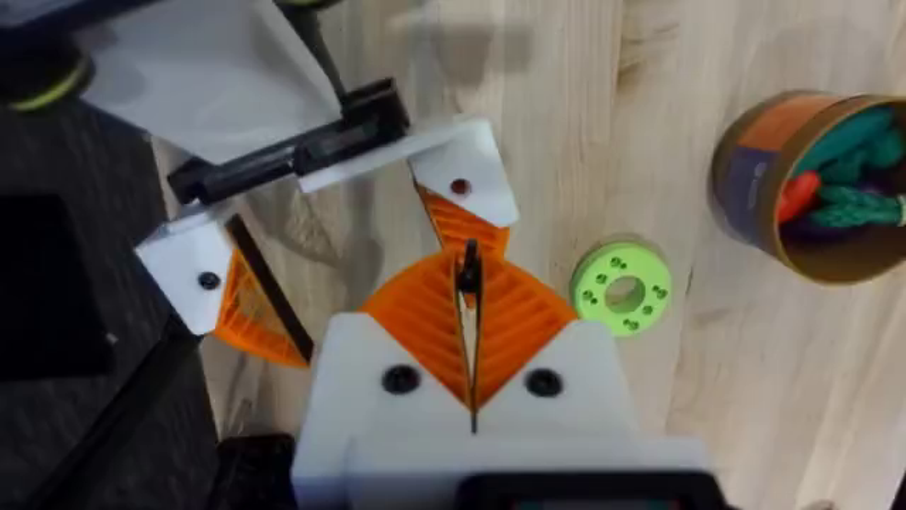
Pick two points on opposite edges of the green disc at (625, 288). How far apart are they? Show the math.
Real span ≈ 9.2 cm
Edge pixels: (577, 265), (665, 308)
Span in pixels = √((665 - 577)² + (308 - 265)²) = 98 px
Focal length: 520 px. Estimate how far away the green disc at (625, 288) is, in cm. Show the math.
Depth = focal length × real span / span in pixels = 520 × 9.2 / 98 = 48.8 cm
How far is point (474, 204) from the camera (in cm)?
24.7
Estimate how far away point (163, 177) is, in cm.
40.0
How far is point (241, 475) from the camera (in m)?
0.483
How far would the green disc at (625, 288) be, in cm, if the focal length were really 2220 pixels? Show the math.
Depth = focal length × real span / span in pixels = 2220 × 9.2 / 98 = 208.4 cm
